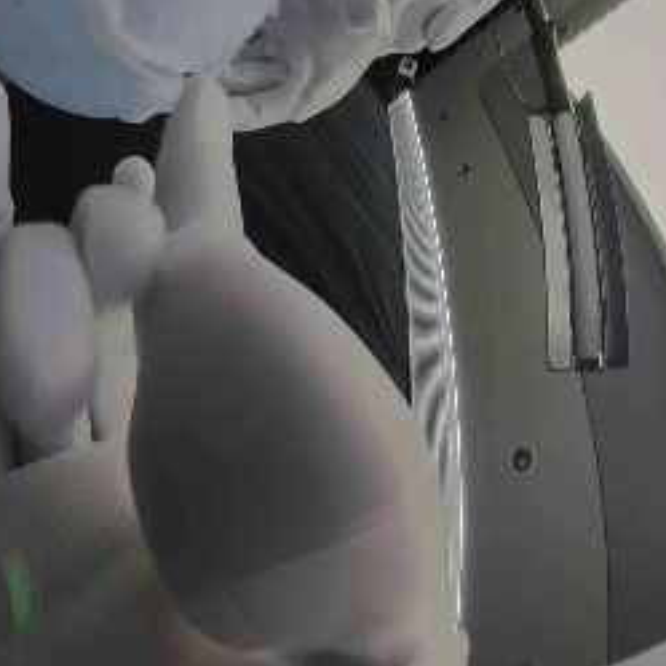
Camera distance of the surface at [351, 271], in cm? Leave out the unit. 139.4
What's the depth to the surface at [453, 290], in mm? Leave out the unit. 1724
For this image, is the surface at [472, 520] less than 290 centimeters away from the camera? Yes.
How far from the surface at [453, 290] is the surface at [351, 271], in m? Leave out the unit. 0.603
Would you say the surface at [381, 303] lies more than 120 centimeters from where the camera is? Yes.
